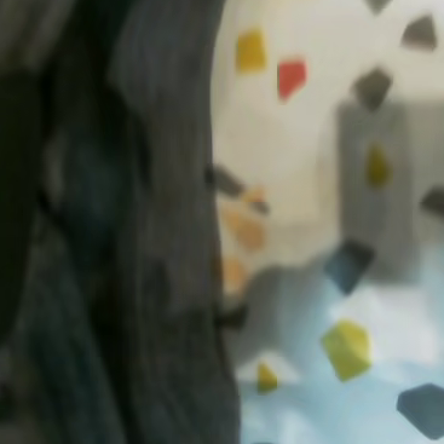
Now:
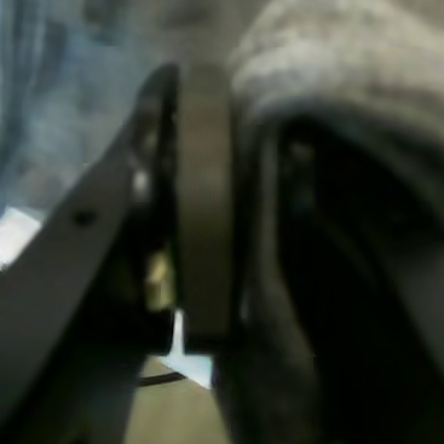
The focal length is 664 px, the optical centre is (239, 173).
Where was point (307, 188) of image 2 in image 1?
moved
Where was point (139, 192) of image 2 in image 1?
on the gripper
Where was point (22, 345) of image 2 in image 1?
on the gripper
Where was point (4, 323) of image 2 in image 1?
on the gripper
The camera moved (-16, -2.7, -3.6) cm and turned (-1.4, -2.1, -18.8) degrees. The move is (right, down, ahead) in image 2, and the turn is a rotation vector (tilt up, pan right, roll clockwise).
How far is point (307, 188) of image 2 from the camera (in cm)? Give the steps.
Match in image 1: it moved, so can't triangulate
Depth by eye ≈ 9.1 cm
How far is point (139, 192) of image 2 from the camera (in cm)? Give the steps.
Match in image 1: it moves with the camera, so can't triangulate
Depth by eye ≈ 9.1 cm
